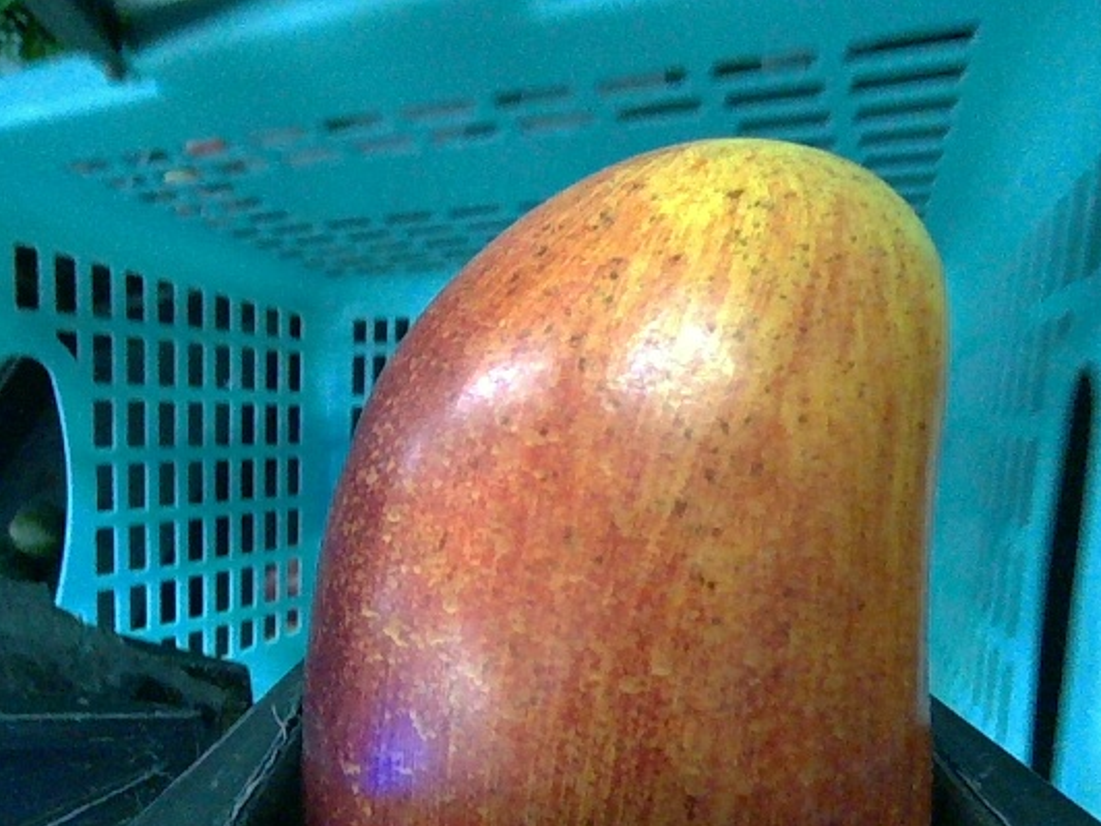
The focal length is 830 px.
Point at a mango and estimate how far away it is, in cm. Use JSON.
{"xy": [632, 578], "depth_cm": 6.1}
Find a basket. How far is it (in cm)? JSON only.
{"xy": [135, 228], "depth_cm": 34.0}
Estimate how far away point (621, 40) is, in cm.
19.9
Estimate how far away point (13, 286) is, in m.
0.315
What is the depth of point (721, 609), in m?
0.061
